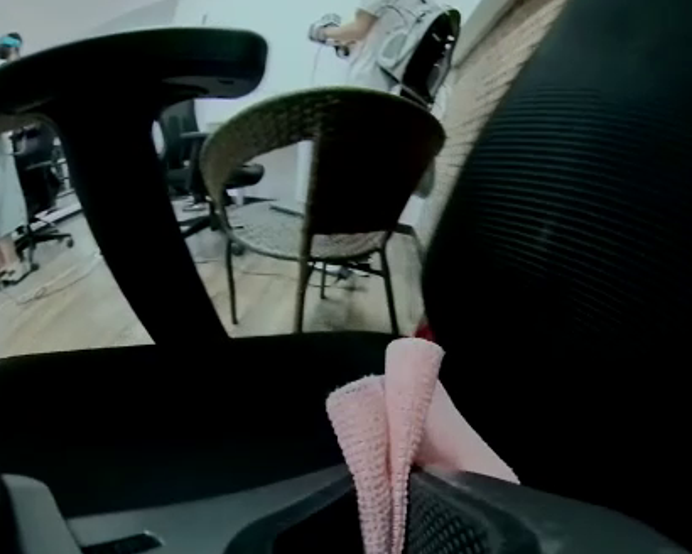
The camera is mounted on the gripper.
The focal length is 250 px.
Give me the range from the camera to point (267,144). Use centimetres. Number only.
41.9

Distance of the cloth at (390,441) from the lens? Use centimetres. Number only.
8.3

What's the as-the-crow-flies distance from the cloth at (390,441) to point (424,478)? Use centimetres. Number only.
2.0

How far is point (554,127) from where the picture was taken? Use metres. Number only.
0.099

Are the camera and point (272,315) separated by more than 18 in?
Yes.

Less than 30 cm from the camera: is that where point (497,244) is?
Yes.

